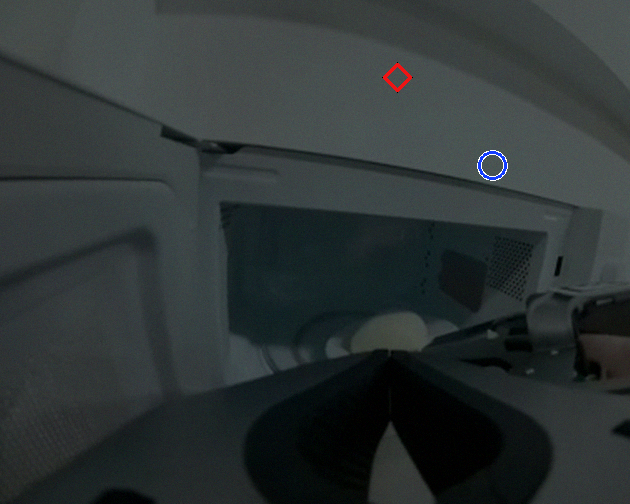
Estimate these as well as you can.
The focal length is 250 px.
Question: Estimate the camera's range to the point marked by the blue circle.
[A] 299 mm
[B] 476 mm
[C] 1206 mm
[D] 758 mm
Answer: [B] 476 mm

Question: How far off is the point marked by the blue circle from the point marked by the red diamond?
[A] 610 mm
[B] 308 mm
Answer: [B] 308 mm

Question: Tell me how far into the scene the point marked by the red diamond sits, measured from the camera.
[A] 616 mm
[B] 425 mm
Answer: [B] 425 mm

